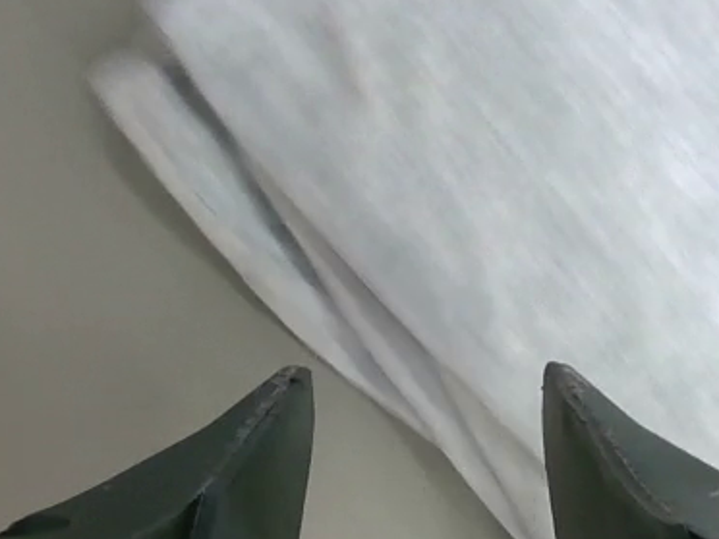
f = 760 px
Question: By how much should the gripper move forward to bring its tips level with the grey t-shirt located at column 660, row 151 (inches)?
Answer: 3.0 inches

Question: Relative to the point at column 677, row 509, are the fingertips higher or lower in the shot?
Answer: higher

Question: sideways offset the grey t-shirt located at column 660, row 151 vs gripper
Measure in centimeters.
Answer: 6.2 centimeters right

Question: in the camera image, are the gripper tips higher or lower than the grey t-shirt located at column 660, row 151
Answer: lower

